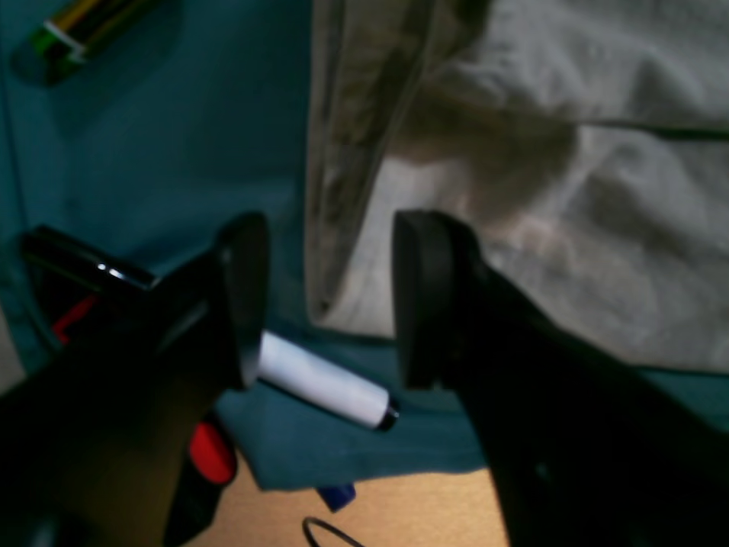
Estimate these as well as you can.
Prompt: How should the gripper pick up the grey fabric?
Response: Pinch an edge or fold gently.

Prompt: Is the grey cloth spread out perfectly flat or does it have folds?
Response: The grey cloth has folds and creases in it.

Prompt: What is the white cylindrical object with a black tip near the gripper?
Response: It looks like a white marker or pen.

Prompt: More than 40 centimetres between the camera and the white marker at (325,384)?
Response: No

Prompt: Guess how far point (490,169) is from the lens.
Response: Approx. 15.3 centimetres

